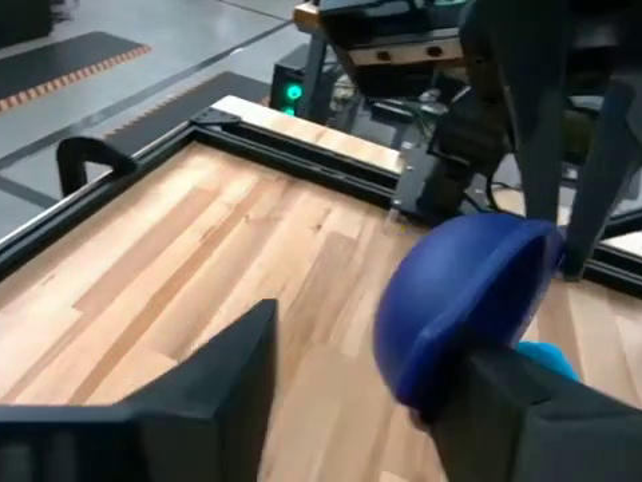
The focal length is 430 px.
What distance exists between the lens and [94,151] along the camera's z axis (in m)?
0.50

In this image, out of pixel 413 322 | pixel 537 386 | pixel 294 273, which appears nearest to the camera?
pixel 537 386

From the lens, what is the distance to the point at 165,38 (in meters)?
3.47

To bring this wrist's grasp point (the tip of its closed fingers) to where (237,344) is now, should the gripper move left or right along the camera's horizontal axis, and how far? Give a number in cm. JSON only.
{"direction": "left", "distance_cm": 2.2}

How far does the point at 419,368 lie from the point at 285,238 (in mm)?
435

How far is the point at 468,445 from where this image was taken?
0.07 metres

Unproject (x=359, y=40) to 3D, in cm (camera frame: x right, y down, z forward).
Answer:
(1.5, -7.8, 16.9)

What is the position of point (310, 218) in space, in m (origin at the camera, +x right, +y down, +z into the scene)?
(-0.014, -0.028, 0.554)

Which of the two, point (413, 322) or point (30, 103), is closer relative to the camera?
point (413, 322)

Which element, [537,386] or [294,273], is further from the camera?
[294,273]

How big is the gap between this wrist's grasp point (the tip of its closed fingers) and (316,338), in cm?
30.9

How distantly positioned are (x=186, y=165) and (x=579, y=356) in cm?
52.6

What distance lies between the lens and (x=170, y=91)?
2.75 m

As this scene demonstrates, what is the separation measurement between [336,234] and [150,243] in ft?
0.71

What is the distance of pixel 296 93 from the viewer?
2100 millimetres

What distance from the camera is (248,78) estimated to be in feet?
10.43

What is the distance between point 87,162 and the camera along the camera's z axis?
52.6cm

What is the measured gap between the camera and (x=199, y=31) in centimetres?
375.8

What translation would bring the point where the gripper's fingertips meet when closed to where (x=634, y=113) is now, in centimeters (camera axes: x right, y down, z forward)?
(7.7, -5.4, 0.8)

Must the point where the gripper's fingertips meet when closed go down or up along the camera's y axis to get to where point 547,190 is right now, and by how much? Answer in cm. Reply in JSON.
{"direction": "up", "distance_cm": 3.4}

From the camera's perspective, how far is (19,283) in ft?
1.25

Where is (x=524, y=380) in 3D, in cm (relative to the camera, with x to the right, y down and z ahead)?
(3.1, 2.1, 6.6)

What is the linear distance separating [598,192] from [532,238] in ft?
0.14

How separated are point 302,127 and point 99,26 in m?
3.52

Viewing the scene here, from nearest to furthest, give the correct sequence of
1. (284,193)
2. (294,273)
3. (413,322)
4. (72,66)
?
(413,322), (294,273), (284,193), (72,66)

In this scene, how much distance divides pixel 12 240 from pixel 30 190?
1.67 metres
